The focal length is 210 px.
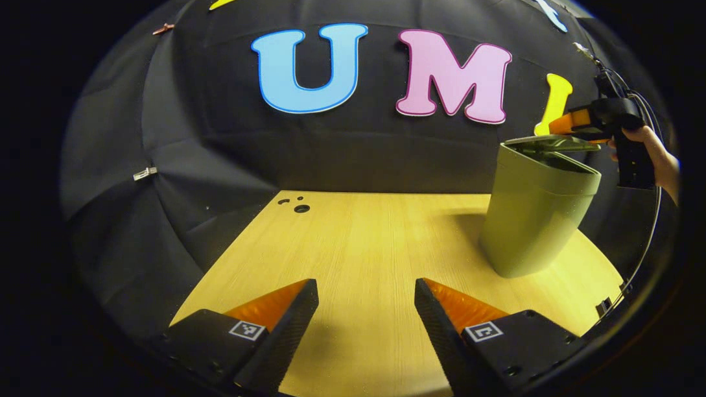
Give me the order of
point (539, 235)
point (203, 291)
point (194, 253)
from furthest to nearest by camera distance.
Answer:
point (194, 253)
point (203, 291)
point (539, 235)

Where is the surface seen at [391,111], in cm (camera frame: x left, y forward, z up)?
(-10.6, 53.3, 27.7)

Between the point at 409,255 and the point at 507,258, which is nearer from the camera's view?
the point at 507,258

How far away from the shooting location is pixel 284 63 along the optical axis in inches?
17.27

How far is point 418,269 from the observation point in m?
0.42

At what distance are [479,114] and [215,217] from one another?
102.8 centimetres

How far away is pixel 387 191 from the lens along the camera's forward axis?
73.2cm

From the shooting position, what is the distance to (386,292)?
0.37m

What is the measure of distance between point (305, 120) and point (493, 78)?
1.956 feet

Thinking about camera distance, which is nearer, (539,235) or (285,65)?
(539,235)

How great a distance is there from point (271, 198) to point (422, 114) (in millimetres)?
634

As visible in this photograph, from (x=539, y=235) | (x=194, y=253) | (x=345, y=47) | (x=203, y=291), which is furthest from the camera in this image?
(x=194, y=253)

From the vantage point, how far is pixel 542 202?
9.35 inches

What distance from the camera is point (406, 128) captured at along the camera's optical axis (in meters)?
0.56

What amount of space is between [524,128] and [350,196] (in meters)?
0.70

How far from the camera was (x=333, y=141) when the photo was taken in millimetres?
609

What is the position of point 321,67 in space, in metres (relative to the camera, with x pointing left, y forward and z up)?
(0.090, 0.452, 0.399)

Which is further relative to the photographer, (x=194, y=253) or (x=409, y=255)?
(x=194, y=253)

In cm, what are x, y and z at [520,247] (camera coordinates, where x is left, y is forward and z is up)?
(-33.1, 30.5, -11.6)

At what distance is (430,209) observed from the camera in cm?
66.4

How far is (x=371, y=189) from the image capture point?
729mm

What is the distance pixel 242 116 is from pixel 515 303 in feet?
3.00

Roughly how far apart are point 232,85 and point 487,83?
0.78 metres
